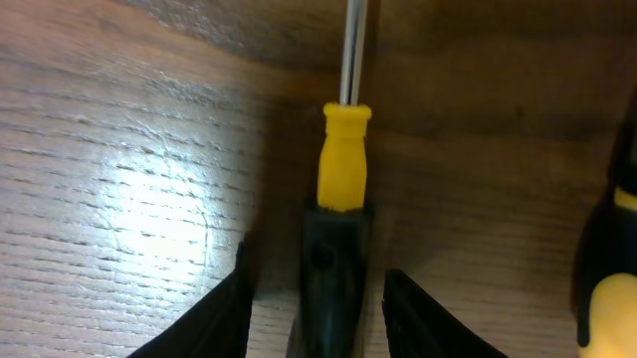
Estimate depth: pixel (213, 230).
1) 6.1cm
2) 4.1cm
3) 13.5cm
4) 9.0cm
4
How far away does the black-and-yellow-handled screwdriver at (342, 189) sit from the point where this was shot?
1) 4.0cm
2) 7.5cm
2
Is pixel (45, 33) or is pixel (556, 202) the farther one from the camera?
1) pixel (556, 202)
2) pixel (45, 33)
1
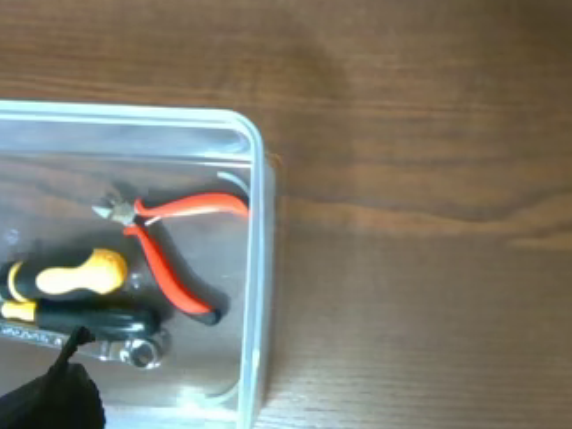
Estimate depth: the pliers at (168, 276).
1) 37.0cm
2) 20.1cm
1
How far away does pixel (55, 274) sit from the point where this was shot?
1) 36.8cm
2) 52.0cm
1
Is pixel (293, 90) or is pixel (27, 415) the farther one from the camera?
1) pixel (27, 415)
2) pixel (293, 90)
2
